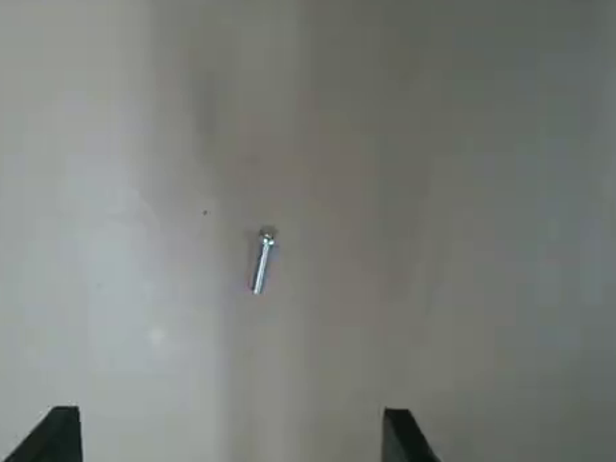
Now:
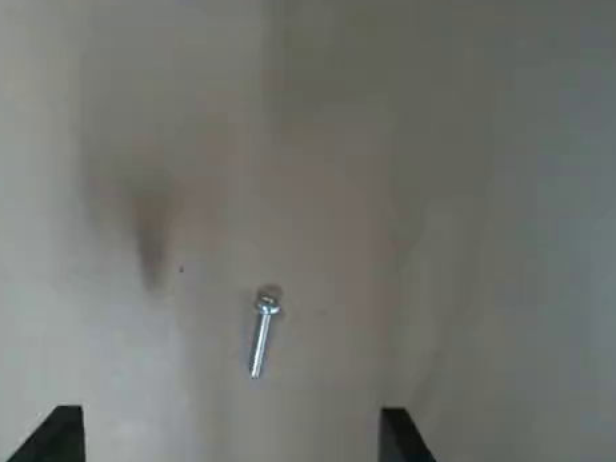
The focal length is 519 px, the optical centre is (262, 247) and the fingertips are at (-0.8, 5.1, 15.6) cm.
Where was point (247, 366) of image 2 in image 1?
[249, 287]
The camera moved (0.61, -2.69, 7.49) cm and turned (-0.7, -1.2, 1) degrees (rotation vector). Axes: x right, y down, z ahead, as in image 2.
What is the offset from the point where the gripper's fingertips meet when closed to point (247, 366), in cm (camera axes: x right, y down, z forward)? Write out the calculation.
Same point in image 1: (249, 287)
Lens distortion: small
With the camera's turn undone = (249, 287) rotated by (0.7, 1.2, -1) degrees = (261, 281)
Disparity in y = 281 - 366 = -85 px
Pixels from centre = 281 - 247 = 34 px
Depth = (focal length × move down - pixels from centre × move ahead) / disparity = (519 × (-2.69) - 34 × 7.49) / (-85) = (-1396.11 - 254.66) / (-85) = -1650.77 / (-85) = 19.4 cm
Right of the camera = (x - centre x) × depth / focal length = (247 - 262) × 19.4 / 519 = -0.6 cm
Down from the camera = (y - centre y) × depth / focal length = (366 - 247) × 19.4 / 519 = 4.4 cm
From the fingertips = (right, down, depth) - fingertips = (-0.6, 4.4, 19.4) - (-0.8, 5.1, 15.6) = (0.2, -0.7, 3.8) cm
If I closed now, would that point be between the fingertips? no
